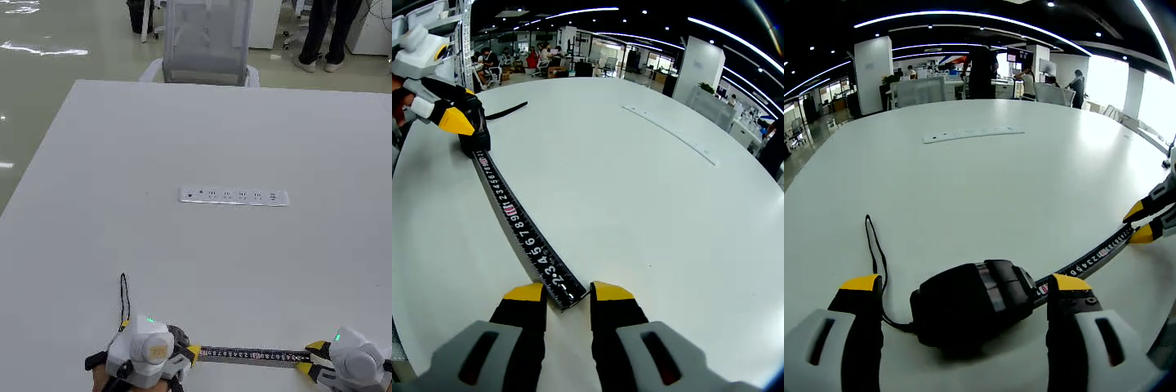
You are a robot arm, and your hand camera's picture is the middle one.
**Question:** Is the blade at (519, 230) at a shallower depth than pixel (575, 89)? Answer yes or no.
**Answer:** yes

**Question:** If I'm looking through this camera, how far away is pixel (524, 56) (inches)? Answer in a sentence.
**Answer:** Looking through the camera, pixel (524, 56) is about 147.6in away.

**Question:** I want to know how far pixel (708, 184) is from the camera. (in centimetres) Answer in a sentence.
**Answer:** Pixel (708, 184) sits 25.7cm from the camera.

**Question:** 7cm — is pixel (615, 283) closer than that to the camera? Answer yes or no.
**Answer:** no

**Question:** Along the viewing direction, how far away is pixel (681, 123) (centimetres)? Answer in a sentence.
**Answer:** Along the camera's viewing axis, pixel (681, 123) is 46.8cm out.

